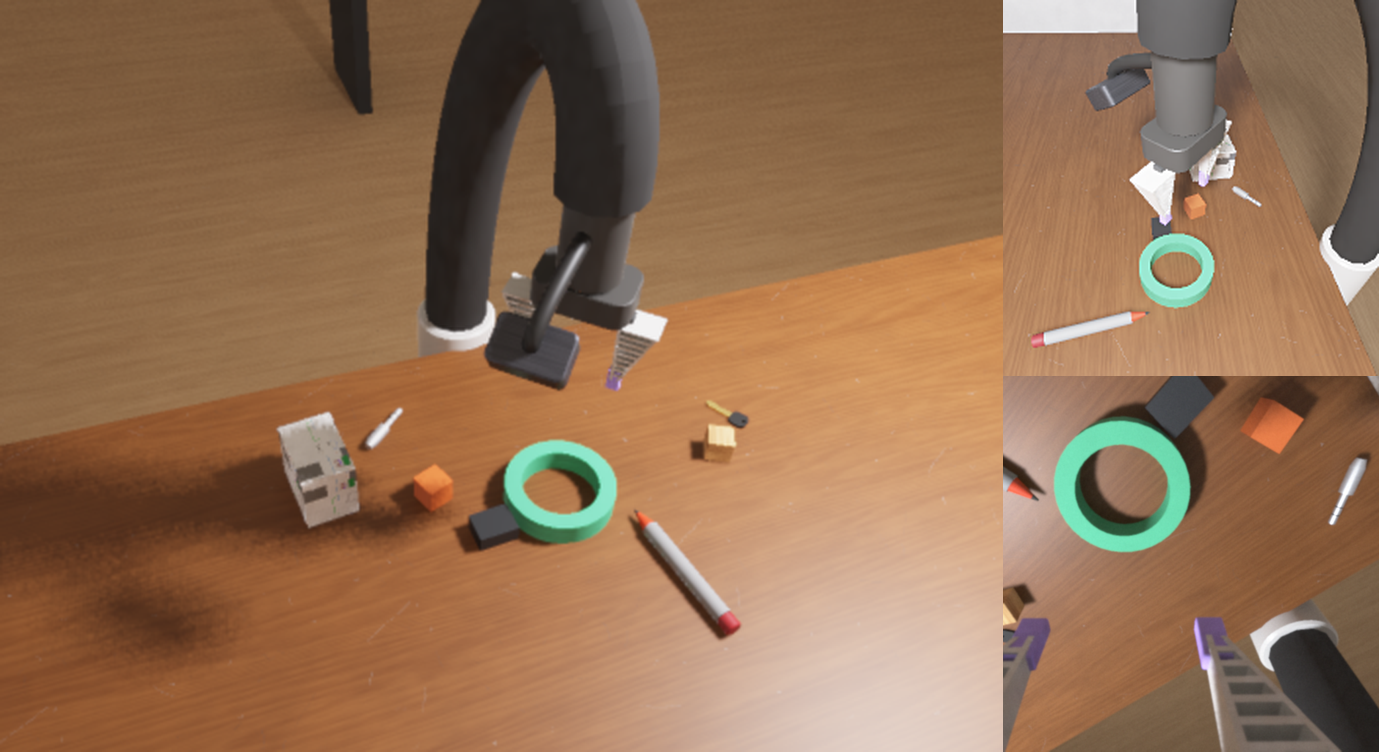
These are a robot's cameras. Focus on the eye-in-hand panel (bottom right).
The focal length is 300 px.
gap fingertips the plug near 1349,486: 238 mm.
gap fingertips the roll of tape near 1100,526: 148 mm.
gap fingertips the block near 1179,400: 165 mm.
